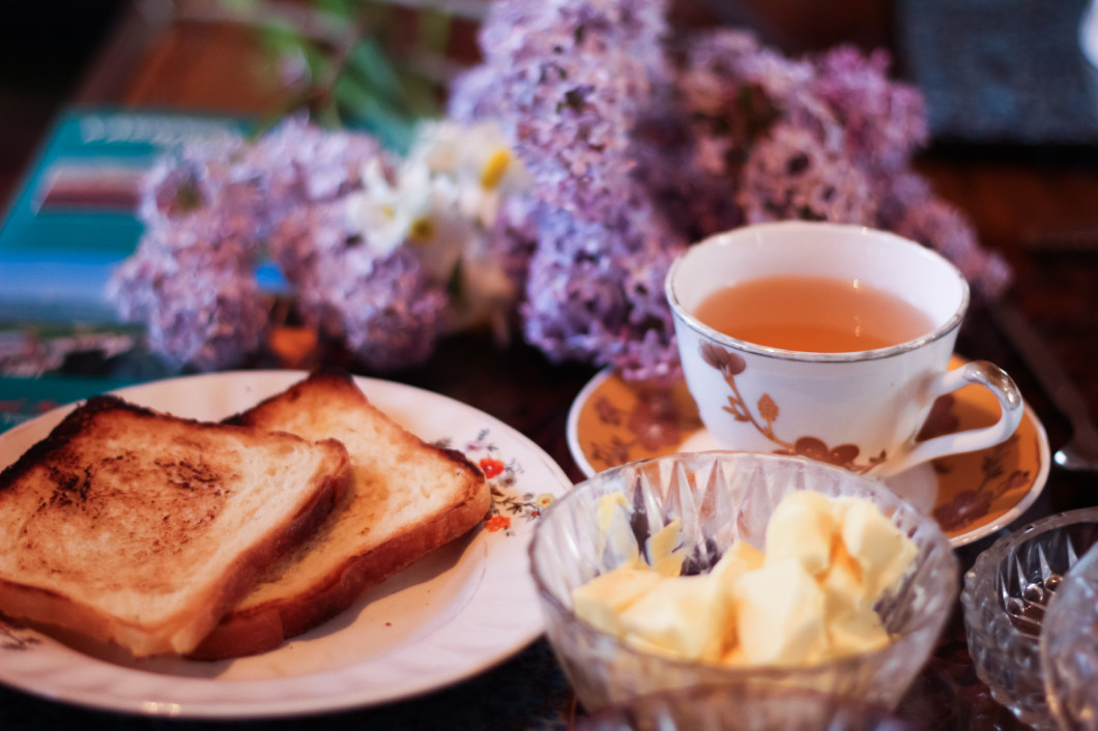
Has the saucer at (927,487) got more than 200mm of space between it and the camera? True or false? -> true
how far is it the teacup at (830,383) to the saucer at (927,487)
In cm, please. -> about 5.8cm
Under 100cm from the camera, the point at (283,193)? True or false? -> true
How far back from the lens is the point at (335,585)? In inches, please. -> about 14.5in
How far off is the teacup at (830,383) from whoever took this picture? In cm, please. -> about 38.4cm
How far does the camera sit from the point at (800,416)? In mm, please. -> about 396mm
